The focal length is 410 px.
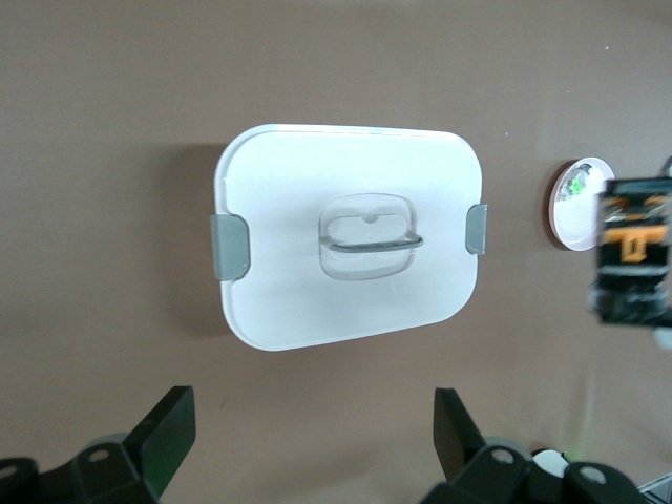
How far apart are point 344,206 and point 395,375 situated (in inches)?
14.81

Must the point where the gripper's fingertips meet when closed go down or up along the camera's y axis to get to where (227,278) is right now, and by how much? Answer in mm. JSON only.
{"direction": "up", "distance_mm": 40}

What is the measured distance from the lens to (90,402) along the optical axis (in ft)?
1.69

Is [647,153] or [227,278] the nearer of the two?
[227,278]

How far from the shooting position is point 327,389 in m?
0.65

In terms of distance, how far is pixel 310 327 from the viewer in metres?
0.45

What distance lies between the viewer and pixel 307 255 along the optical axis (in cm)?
43.1

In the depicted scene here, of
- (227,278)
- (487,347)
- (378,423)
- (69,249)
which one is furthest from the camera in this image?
(487,347)

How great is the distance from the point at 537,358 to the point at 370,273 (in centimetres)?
56.5

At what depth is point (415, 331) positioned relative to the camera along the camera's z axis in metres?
0.70

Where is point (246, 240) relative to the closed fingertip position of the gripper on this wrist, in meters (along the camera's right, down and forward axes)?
(-0.081, -0.078, 0.237)

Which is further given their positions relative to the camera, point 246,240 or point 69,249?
point 69,249

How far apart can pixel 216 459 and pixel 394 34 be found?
677mm

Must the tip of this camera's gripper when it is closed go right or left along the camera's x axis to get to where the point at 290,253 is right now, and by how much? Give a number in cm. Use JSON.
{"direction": "left", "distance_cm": 4.0}

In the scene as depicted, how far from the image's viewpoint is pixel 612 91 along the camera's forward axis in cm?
79.6

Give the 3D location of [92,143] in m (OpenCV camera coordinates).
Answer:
(-0.285, -0.131, 0.467)

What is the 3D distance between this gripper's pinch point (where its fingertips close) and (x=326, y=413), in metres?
0.53

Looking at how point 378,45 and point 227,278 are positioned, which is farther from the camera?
point 378,45

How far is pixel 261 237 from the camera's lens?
408 millimetres

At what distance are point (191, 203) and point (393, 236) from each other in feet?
0.86

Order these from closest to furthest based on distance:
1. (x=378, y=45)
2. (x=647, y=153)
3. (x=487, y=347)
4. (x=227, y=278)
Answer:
(x=227, y=278) → (x=378, y=45) → (x=487, y=347) → (x=647, y=153)

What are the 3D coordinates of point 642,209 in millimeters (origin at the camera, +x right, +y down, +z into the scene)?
(205, -32, 273)

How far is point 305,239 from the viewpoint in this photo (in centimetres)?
42.8

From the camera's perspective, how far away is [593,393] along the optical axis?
3.092 feet

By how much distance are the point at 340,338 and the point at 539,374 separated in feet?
1.93

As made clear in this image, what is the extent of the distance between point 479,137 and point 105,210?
0.57m

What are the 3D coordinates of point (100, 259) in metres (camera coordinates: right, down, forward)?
(-0.290, 0.004, 0.491)
